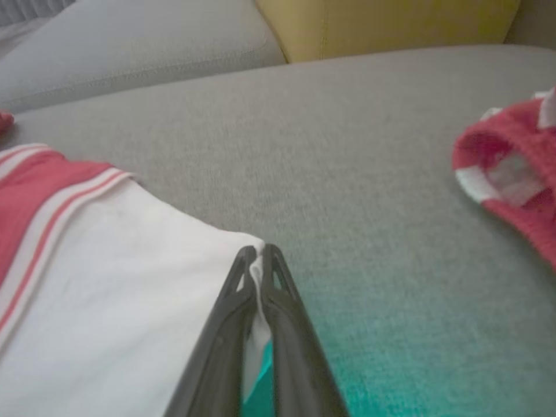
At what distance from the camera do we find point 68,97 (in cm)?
42.0

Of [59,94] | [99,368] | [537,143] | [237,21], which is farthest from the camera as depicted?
[237,21]

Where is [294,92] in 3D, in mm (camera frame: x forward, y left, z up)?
(227, -12, 88)

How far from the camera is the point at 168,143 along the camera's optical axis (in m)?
0.180

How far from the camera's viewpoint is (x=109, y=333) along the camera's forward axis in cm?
9.2

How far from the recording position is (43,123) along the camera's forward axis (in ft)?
0.737

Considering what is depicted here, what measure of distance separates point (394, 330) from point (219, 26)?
1.779 ft

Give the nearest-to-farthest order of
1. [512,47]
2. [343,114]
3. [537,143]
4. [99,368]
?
[99,368] → [537,143] → [343,114] → [512,47]

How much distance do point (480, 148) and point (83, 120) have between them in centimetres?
26.1

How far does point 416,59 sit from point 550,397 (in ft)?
0.927

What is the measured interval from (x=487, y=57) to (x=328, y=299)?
0.316 meters

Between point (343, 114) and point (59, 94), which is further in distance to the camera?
point (59, 94)

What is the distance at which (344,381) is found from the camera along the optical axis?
0.088 meters

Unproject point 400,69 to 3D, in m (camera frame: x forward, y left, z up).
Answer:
(0.260, -0.104, 0.118)

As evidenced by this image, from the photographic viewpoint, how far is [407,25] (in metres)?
0.396

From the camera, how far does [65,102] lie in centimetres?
42.2

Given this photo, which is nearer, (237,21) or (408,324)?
(408,324)

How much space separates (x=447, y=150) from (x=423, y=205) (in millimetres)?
50

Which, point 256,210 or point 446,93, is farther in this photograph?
point 446,93

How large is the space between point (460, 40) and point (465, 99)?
0.294 meters

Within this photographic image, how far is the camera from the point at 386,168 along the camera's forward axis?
0.511 ft

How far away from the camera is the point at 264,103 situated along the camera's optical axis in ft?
0.706

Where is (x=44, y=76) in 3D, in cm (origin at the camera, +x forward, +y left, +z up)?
(42.1, 36.1, 20.5)
